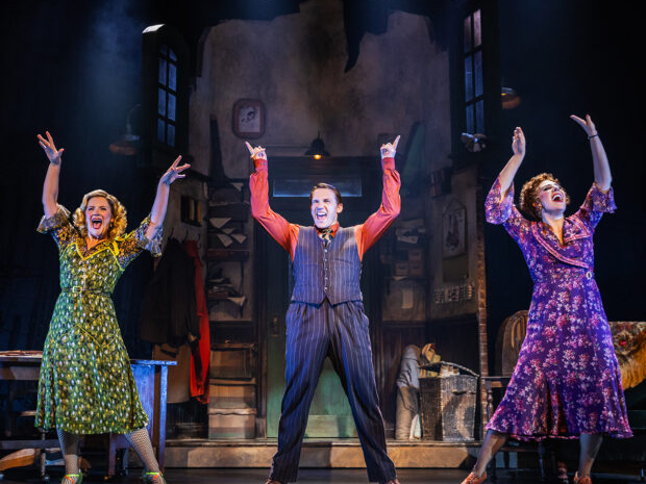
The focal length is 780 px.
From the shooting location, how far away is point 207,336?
732 cm

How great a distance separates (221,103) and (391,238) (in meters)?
2.25

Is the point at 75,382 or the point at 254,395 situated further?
the point at 254,395

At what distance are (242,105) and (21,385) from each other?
11.4ft

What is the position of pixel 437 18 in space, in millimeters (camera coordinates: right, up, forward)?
(1174, 2305, 8009)

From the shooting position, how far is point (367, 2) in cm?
828

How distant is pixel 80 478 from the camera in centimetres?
393

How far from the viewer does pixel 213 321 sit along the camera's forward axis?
774 cm

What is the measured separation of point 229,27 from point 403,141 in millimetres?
2181

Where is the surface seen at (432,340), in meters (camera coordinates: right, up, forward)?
(1.09, -0.98, 7.67)

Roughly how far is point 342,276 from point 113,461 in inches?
82.0

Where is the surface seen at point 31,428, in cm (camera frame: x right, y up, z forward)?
(-268, -172, 716)

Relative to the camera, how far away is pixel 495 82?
7008 mm

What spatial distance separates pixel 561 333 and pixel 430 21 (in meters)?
4.98

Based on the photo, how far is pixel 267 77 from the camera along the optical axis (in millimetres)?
8159

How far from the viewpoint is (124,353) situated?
406 centimetres

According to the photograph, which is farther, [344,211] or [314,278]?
[344,211]

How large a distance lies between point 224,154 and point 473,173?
2567mm

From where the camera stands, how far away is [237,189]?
7.96m

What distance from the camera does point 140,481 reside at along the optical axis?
480 centimetres

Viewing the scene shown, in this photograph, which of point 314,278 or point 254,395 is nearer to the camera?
point 314,278
